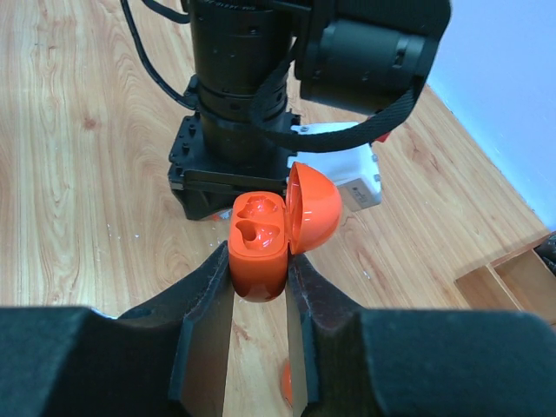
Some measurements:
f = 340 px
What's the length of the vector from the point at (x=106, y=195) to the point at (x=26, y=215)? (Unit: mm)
I get 64mm.
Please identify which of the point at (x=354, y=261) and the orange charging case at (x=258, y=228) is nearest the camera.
Looks like the orange charging case at (x=258, y=228).
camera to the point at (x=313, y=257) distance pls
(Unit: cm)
About 34.7cm from the camera.
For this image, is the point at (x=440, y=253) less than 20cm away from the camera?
no
